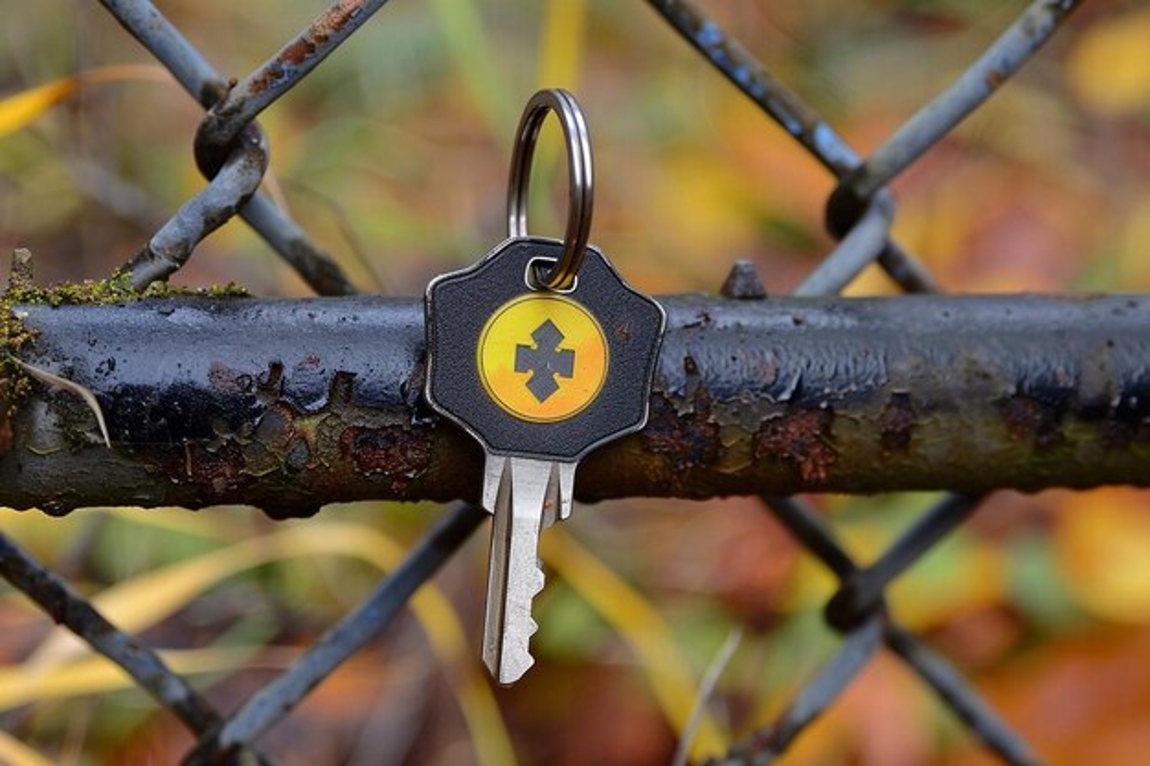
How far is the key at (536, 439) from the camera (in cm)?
39.5
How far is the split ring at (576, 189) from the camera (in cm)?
38.8
